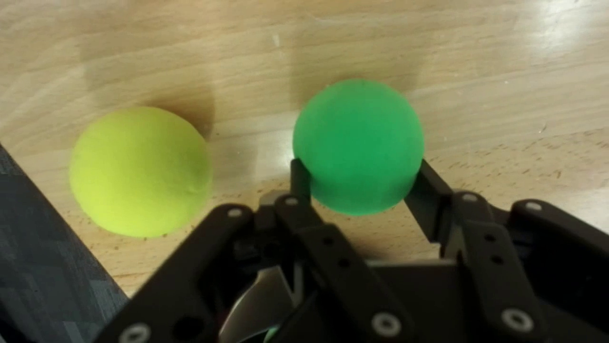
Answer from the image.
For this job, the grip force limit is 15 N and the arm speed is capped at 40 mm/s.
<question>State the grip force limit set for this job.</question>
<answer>The grip force limit is 15 N.</answer>
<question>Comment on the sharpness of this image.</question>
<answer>The image is somewhat soft, with the gripper looking blurry.</answer>
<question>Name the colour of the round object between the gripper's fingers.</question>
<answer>Green</answer>
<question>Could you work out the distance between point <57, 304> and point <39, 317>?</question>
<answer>Measured in 3D, the distance from point <57, 304> to point <39, 317> is 16.0 cm.</answer>
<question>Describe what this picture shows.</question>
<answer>A black gripper is at a green ball on a light wooden surface, with a yellow-green ball to its left.</answer>
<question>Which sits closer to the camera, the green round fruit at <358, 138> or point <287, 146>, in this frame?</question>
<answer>In the depth comparison of the green round fruit at <358, 138> and point <287, 146>, the closer one is the green round fruit at <358, 138>.</answer>
